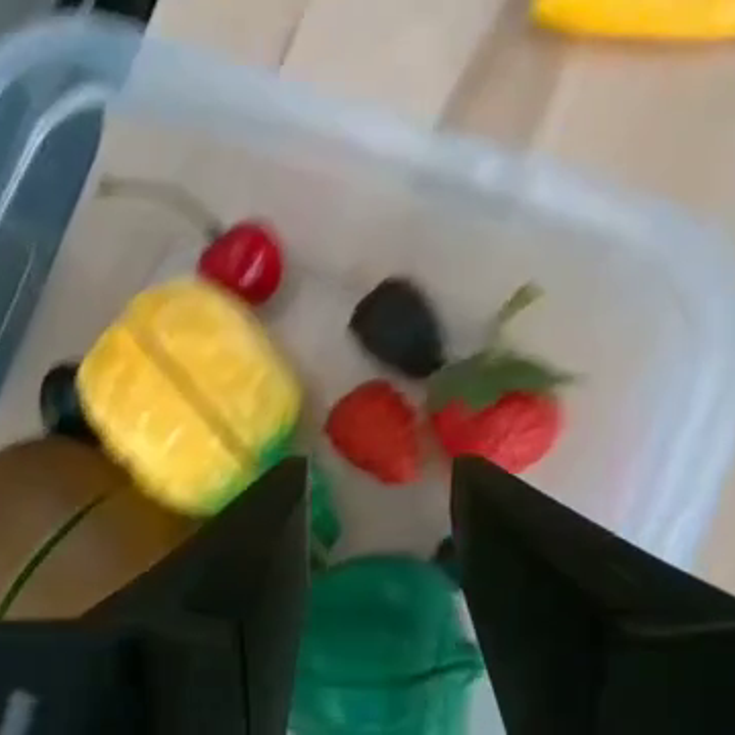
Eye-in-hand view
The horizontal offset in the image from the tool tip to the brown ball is 3 in left.
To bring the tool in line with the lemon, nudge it left.
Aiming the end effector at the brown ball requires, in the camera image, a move down.
